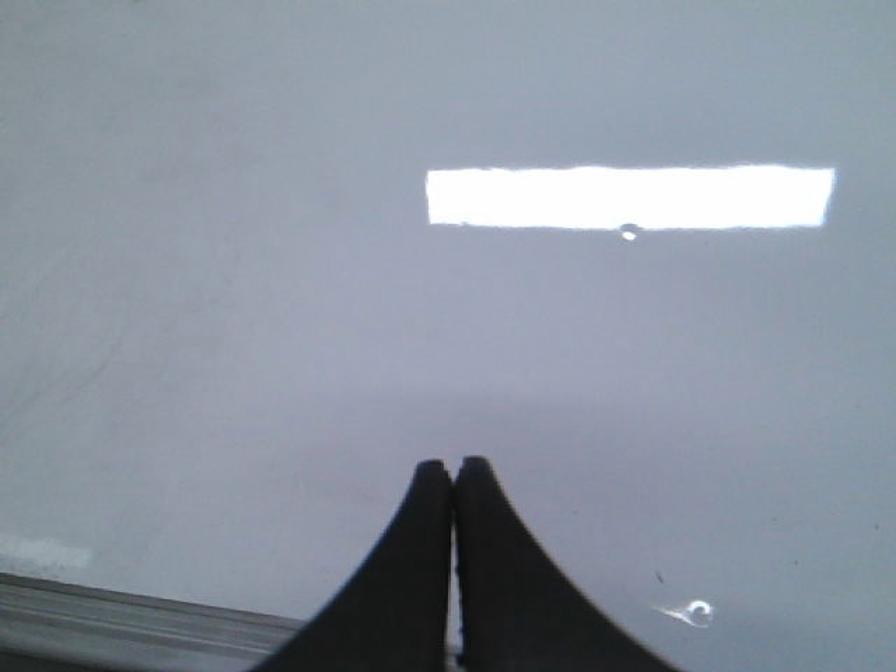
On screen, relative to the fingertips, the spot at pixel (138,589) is lower.
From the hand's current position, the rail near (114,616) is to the left.
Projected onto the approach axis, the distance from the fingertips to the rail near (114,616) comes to 5.7 cm.
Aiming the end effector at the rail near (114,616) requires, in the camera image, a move down.
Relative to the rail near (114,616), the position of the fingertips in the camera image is higher.
